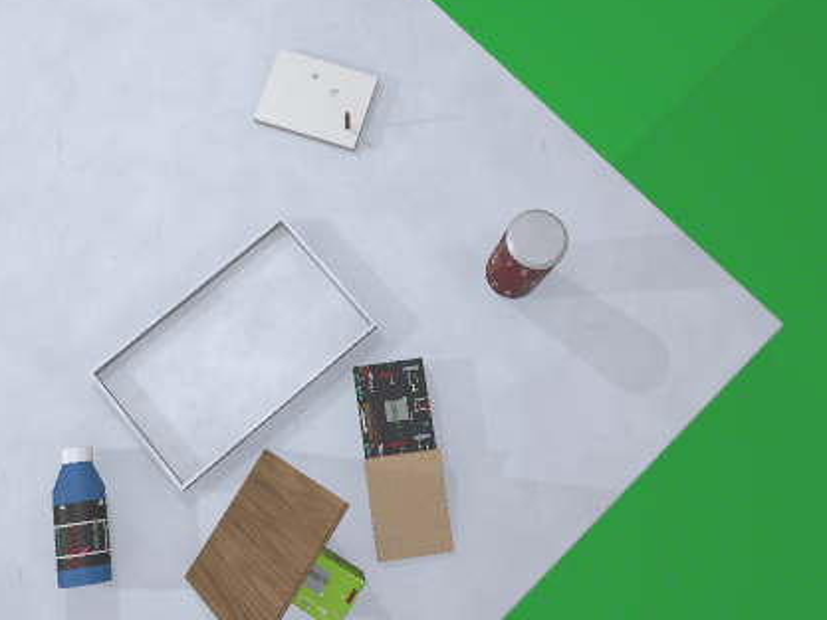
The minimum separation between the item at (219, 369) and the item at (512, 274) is 11.8 centimeters.
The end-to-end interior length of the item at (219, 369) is 23.1 centimeters.
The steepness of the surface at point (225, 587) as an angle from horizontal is 59°.
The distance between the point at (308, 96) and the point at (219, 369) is 29.2 centimeters.
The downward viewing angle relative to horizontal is 78°.
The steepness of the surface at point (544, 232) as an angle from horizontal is 0°.
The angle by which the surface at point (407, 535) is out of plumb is 76°.
